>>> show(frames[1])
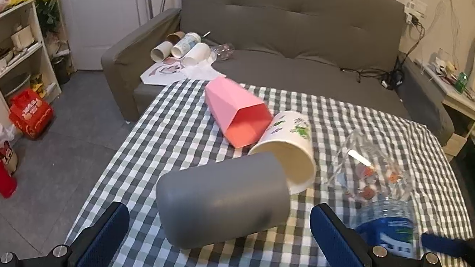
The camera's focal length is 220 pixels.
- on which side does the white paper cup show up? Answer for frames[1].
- left
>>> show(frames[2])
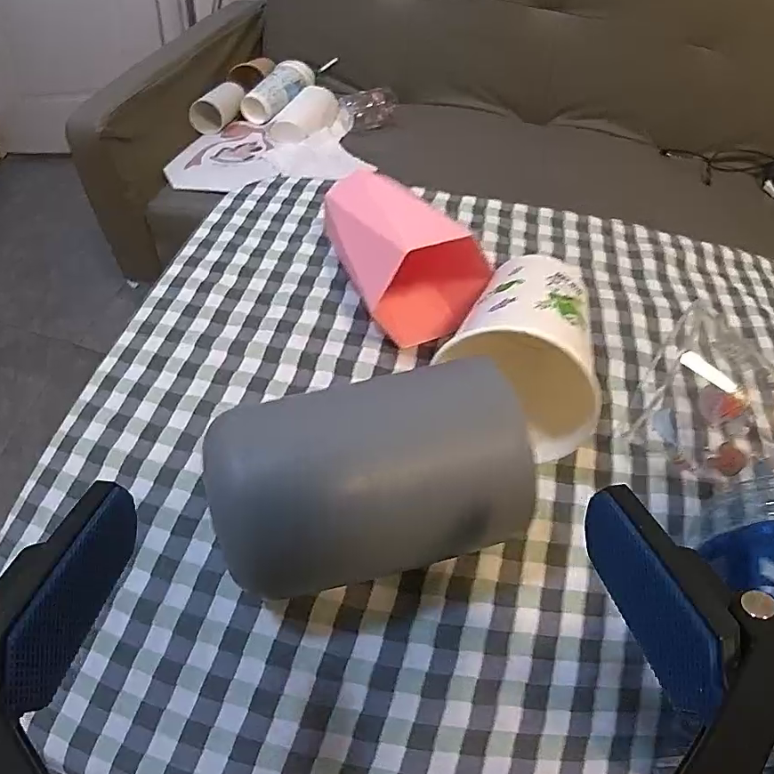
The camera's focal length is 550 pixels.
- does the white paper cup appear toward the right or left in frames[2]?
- left
